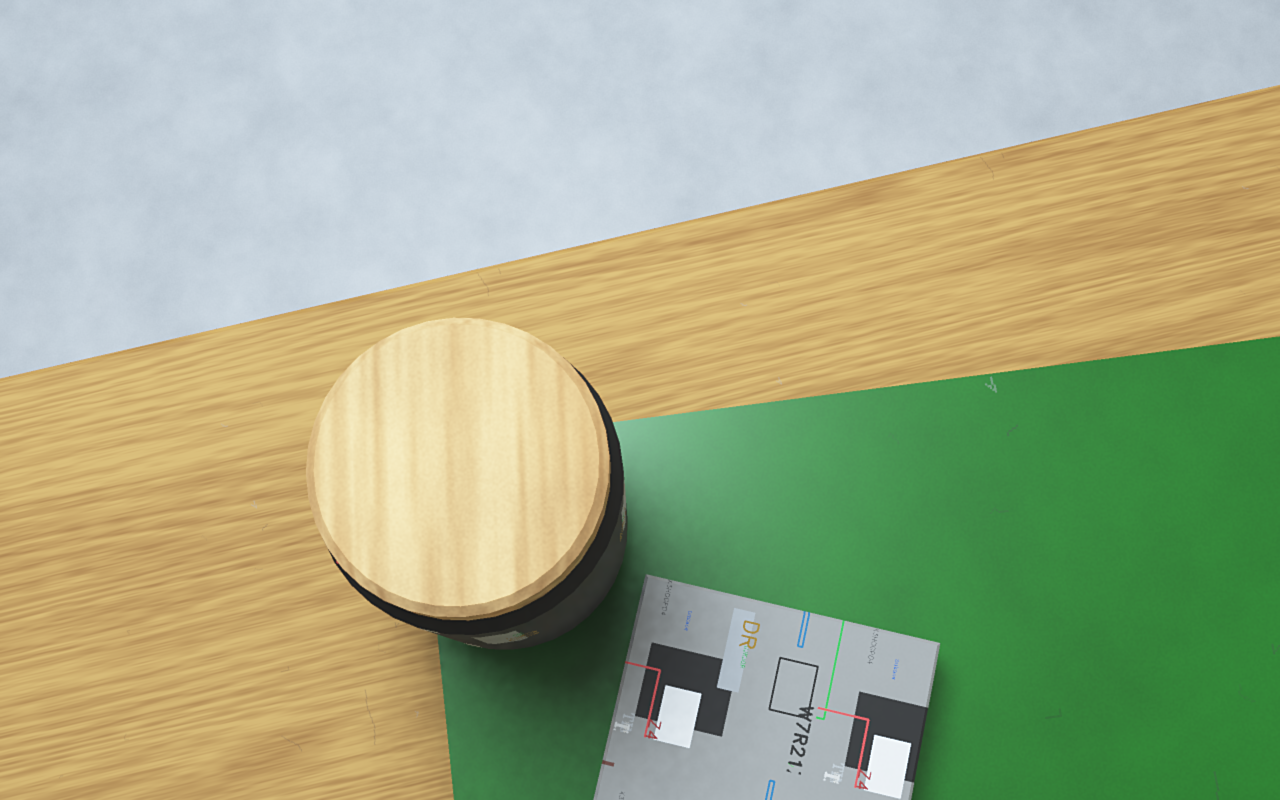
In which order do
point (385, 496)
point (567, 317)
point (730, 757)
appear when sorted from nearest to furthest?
1. point (385, 496)
2. point (730, 757)
3. point (567, 317)

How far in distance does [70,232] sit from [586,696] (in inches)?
32.43

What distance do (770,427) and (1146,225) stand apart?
12.6 cm

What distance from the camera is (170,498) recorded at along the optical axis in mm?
399

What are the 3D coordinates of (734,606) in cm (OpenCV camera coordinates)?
(2.5, 5.4, 36.9)

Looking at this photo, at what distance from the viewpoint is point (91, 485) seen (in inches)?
15.73

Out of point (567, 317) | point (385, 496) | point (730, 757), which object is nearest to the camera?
point (385, 496)

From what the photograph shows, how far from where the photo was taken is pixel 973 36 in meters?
1.100

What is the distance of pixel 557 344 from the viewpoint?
1.338 feet

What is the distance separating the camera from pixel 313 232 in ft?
3.502

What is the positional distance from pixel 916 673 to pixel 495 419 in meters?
0.144

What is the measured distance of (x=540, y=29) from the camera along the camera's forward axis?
3.613ft

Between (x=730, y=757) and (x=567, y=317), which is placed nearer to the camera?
(x=730, y=757)

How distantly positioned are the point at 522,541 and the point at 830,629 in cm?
11.8

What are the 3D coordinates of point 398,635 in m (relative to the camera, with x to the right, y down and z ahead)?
(-0.066, 0.065, 0.391)

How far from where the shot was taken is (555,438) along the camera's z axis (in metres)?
0.285

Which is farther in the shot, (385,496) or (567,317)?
(567,317)

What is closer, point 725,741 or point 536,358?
point 536,358

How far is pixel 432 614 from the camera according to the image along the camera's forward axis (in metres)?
0.279

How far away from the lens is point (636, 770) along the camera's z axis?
36.1cm

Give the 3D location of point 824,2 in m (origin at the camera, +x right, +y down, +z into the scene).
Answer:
(0.143, -0.309, 1.106)

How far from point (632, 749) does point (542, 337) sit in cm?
11.9

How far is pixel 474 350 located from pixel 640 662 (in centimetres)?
11.5
